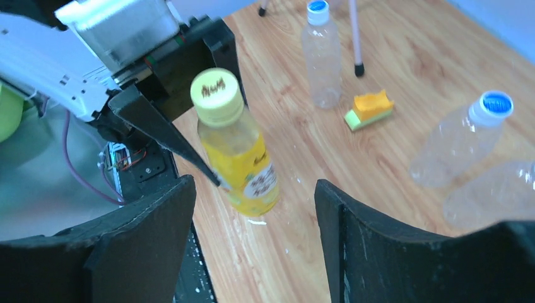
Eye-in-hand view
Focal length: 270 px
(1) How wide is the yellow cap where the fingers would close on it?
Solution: about 0.028 m
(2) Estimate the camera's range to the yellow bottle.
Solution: about 0.173 m
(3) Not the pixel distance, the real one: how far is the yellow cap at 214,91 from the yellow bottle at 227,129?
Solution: about 0.026 m
